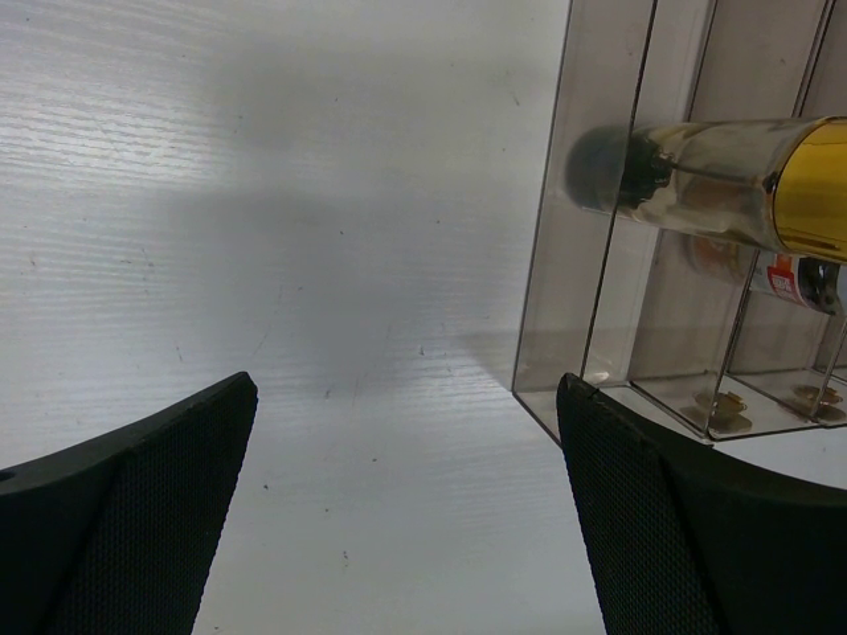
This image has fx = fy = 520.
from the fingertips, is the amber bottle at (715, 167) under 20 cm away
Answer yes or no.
yes
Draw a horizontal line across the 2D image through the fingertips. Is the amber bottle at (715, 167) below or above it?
above
